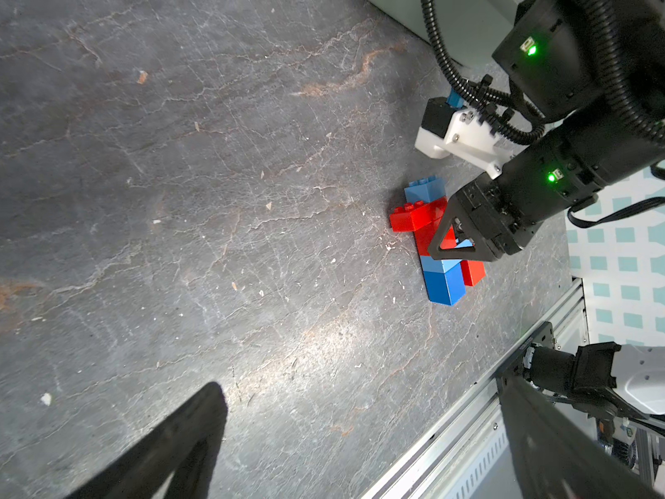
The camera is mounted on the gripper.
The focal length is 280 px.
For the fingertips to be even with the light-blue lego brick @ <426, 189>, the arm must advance 22.6 cm.
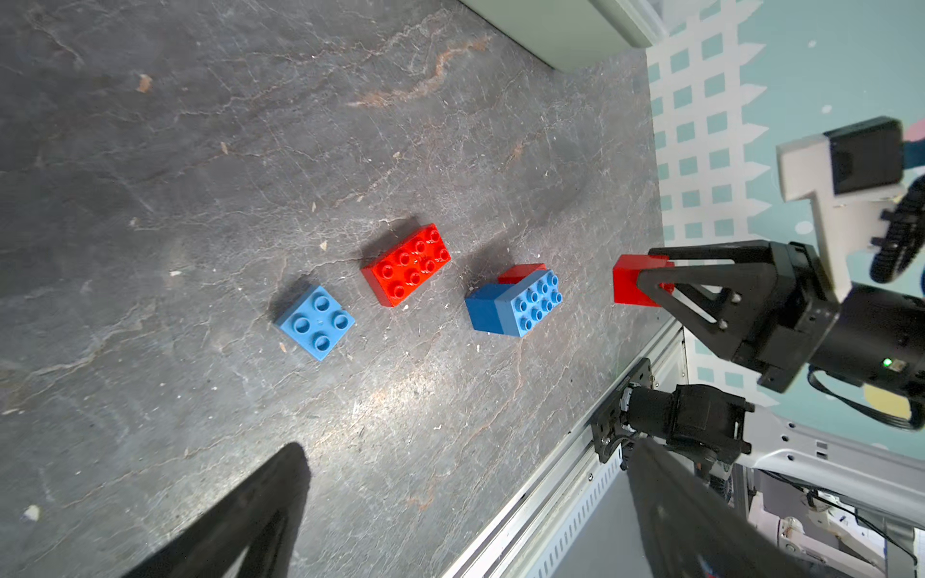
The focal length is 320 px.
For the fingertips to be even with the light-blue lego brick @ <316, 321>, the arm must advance 10.1 cm.
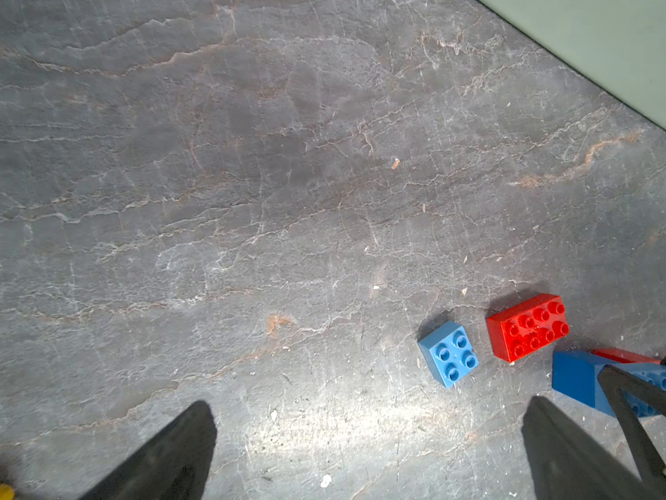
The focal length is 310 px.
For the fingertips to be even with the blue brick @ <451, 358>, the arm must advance 10.5 cm.
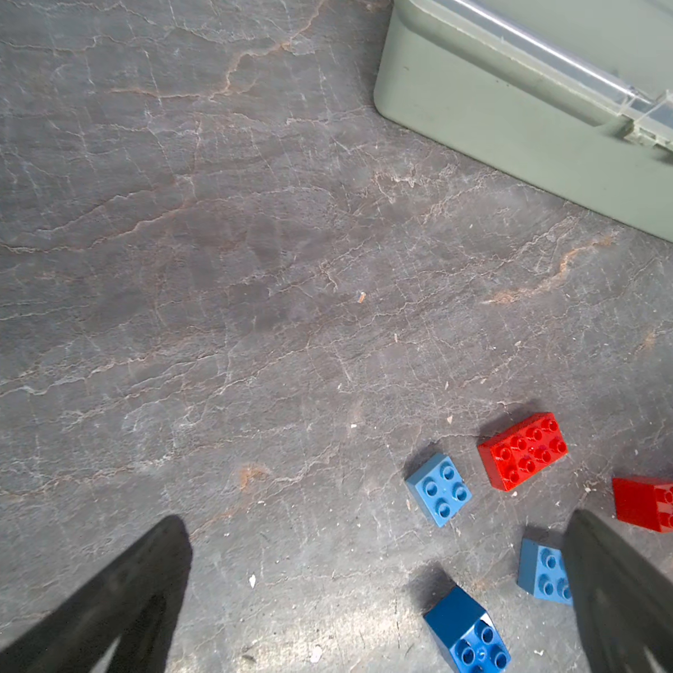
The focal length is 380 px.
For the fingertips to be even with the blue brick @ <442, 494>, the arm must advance 11.8 cm.
